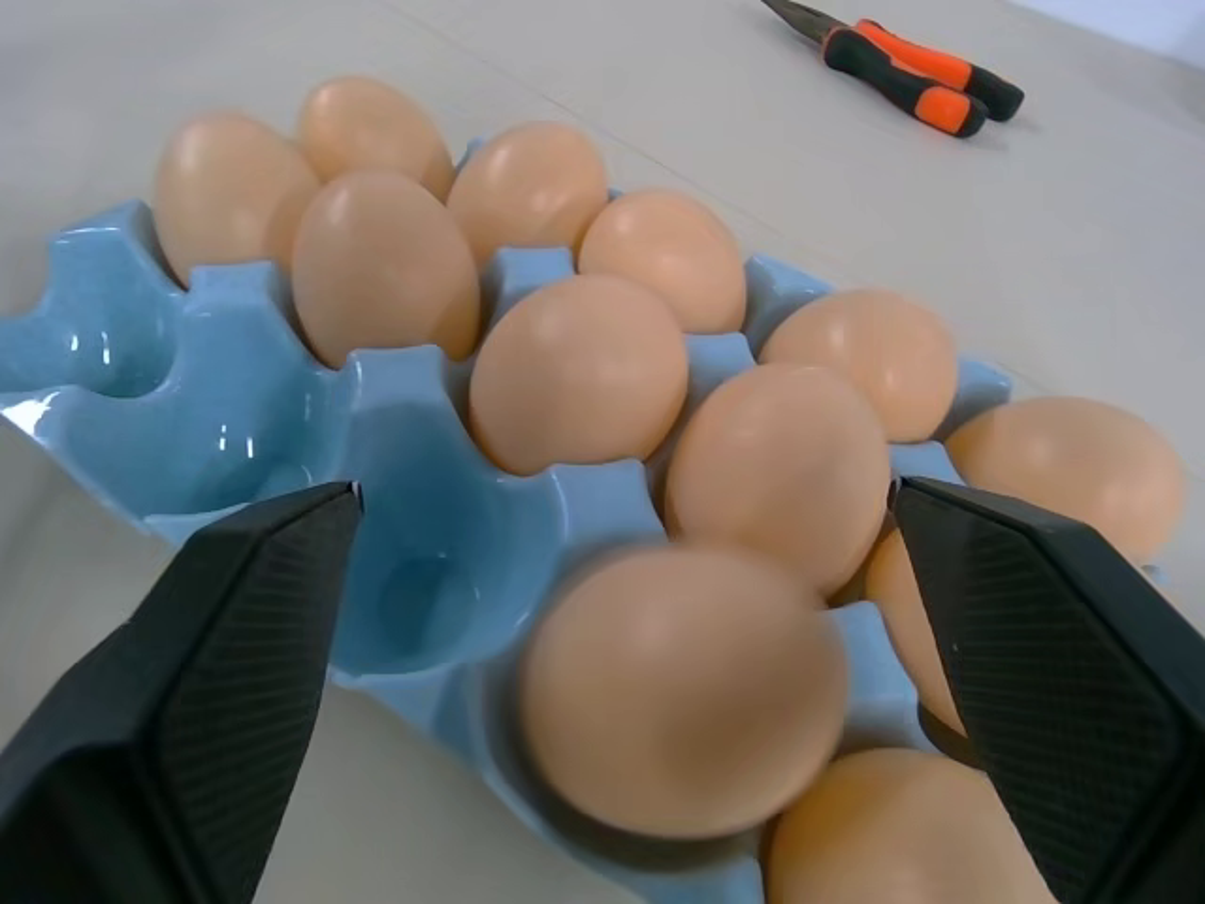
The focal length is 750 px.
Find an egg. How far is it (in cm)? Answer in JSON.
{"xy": [684, 688], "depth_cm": 9.4}
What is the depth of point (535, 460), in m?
0.14
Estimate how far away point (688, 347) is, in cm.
15.2
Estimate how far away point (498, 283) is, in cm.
16.8
